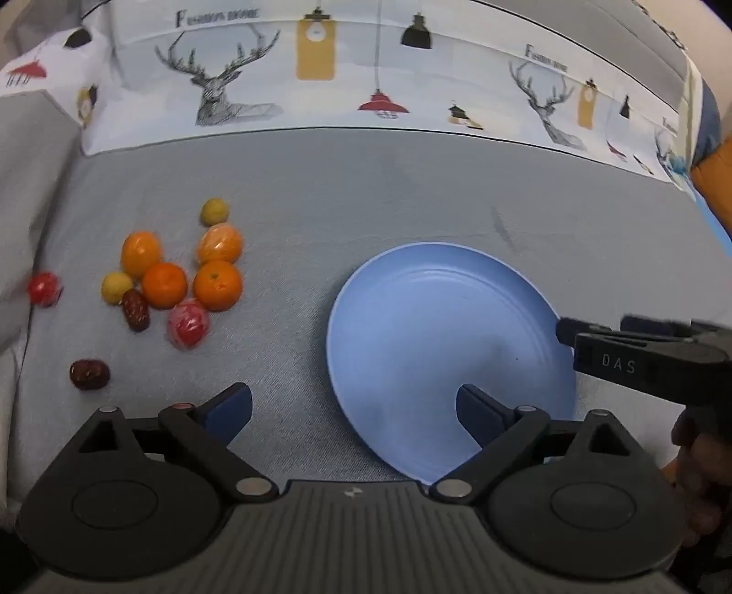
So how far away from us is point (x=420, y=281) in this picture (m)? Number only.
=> 0.282
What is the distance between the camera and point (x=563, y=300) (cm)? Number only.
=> 30.6
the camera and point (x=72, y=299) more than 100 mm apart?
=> yep
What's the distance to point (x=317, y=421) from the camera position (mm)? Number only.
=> 213
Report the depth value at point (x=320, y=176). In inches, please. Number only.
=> 13.9
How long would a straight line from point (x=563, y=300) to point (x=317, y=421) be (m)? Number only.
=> 0.268
